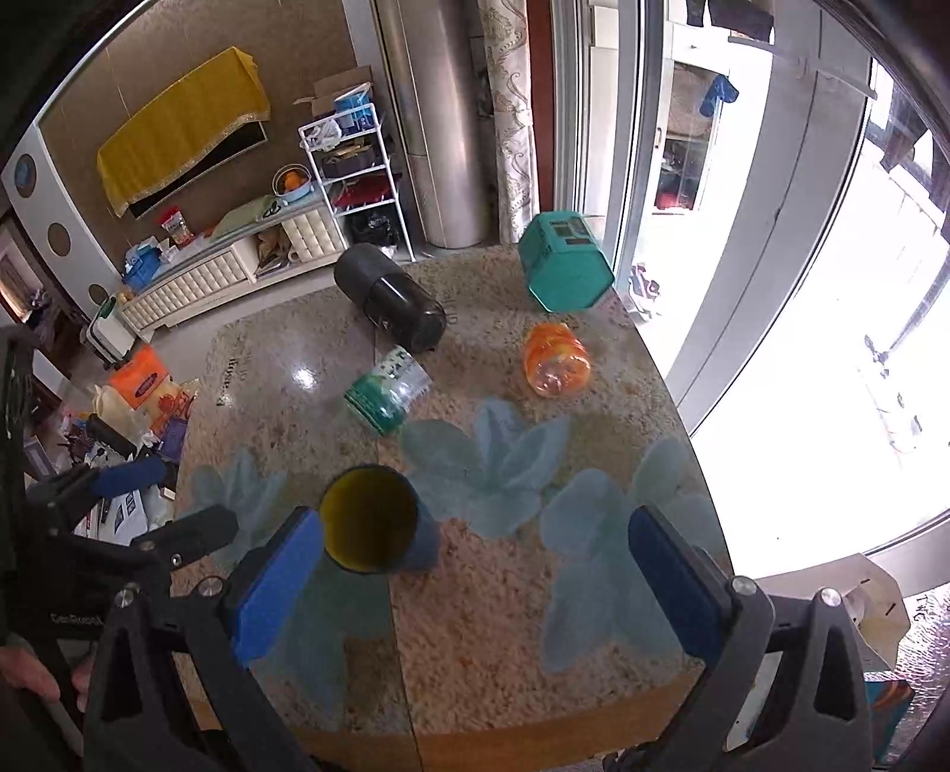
If I put my fingers on the left side of the cup seen at [380, 499], from the camera's view, are they between the cup seen at [380, 499] and the orange jar seen at [556, 360]? no
To slide the black cylinder seen at [367, 277] until it touches the orange jar seen at [556, 360], which way, left or right, must the black cylinder seen at [367, 277] be pushed as seen in the image? right
Suppose the image is rotated 180 degrees. Which of the black cylinder seen at [367, 277] or the cup seen at [380, 499] would end up nearer the top edge? the cup
If the camera moved only as far as the black cylinder seen at [367, 277] is away, would it still fall short of the cup seen at [380, 499]? no
